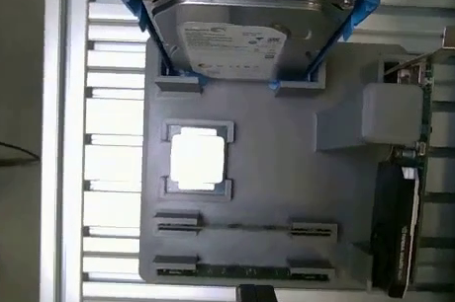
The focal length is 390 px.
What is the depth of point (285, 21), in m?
0.19
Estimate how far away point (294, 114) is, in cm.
32.3
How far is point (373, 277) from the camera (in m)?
0.29
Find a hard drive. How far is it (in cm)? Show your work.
Position in the image: (242, 20)
Edge pixels: (130, 8), (356, 24)
Apparent size = √((356 - 130)² + (24 - 8)²) = 227 px
Actual size ≈ 11.2 cm
Distance from the camera = focal length × actual size / apparent size = 390 × 11.2 / 227 = 19.2 cm
